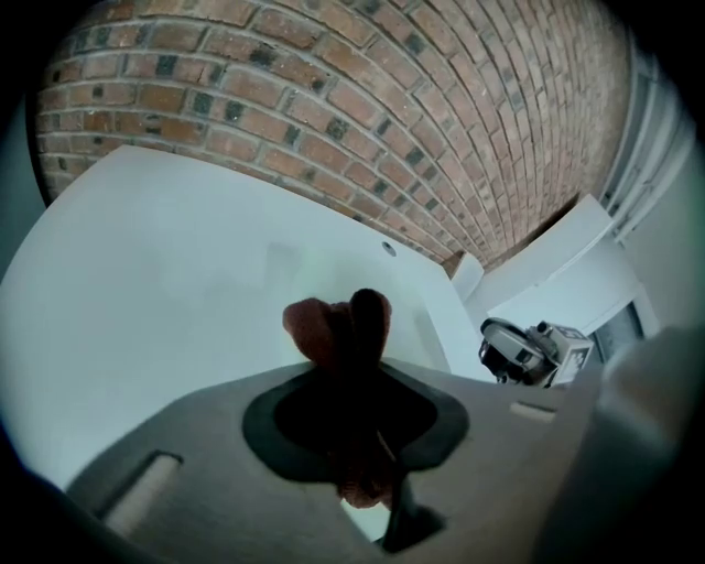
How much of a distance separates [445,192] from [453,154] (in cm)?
12.7

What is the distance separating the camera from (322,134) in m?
0.271

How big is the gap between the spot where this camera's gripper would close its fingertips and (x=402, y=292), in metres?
0.327

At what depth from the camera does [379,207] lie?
467 mm

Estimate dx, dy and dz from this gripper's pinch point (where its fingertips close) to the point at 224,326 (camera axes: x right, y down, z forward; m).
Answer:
(-0.144, -0.002, 0.039)

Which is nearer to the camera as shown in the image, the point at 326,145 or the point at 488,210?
the point at 326,145

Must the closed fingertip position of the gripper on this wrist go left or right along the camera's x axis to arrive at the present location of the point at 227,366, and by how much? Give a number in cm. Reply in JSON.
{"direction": "left", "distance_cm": 13.1}

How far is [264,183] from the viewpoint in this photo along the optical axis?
0.313 meters

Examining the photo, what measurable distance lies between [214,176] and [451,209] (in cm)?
69.2

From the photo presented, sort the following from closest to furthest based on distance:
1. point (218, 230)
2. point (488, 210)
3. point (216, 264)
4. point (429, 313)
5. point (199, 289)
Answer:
point (199, 289) < point (216, 264) < point (218, 230) < point (429, 313) < point (488, 210)

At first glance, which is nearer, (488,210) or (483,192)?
(483,192)

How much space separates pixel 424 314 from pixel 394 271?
0.143m

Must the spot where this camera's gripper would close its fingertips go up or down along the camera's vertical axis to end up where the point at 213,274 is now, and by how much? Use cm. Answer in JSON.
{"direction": "up", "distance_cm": 5.8}

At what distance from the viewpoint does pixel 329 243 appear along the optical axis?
1.103 ft

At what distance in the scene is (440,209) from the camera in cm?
51.7

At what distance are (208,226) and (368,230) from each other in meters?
0.395

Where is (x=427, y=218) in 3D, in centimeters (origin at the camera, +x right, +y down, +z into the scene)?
(27.3, -21.6, 54.4)

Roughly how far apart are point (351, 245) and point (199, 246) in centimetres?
29.4

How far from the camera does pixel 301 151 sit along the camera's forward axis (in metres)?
0.291

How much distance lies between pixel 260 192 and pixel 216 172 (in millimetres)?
104

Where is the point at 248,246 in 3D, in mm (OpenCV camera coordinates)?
(-150, -48, 218)

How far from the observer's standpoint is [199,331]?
0.130 meters

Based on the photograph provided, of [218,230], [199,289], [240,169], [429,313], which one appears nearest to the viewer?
[199,289]

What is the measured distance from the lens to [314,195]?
0.389 meters

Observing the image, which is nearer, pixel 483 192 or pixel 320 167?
pixel 320 167

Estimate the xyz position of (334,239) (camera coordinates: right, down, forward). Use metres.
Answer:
(-0.037, -0.086, 0.354)

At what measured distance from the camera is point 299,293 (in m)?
0.231
